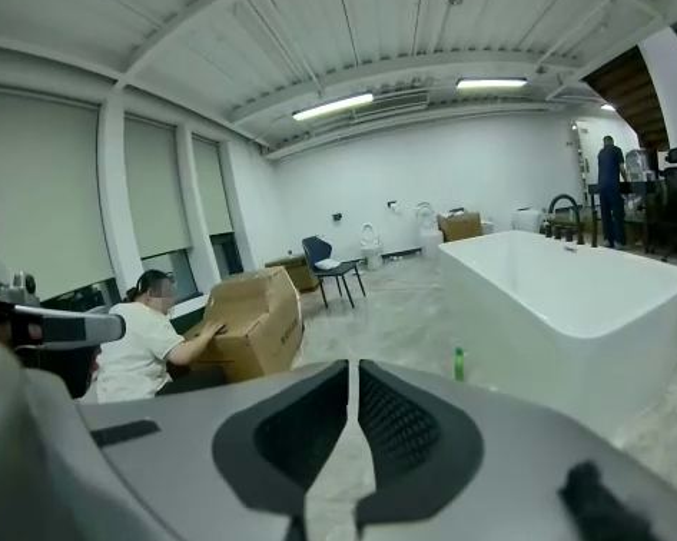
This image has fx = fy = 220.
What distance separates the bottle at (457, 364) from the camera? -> Around 0.95 m.
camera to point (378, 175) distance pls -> Around 4.08 m.
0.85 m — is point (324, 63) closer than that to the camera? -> No.
